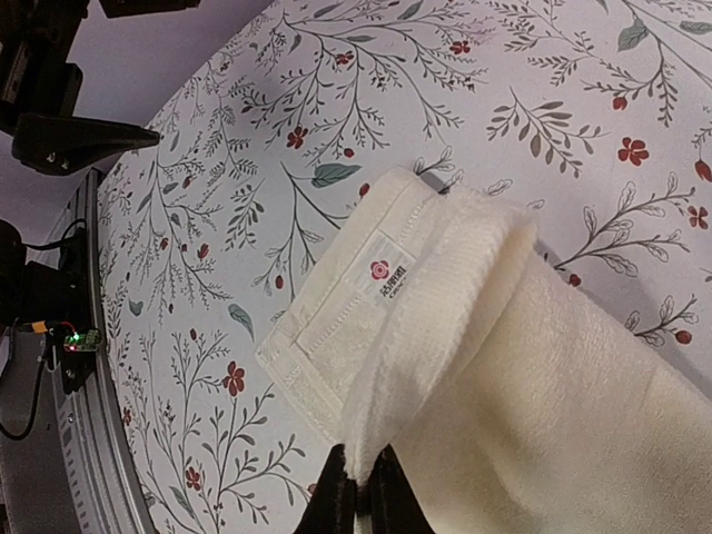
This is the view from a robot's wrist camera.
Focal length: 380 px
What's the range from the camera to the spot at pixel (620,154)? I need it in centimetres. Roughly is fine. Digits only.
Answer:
15
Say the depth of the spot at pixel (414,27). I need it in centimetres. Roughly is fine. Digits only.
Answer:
24
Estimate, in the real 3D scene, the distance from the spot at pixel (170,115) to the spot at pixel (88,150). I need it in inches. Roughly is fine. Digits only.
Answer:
9
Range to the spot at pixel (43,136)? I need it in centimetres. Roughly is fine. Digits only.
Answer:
13
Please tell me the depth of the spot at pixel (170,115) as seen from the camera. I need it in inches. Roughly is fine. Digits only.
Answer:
14
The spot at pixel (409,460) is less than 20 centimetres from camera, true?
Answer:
yes
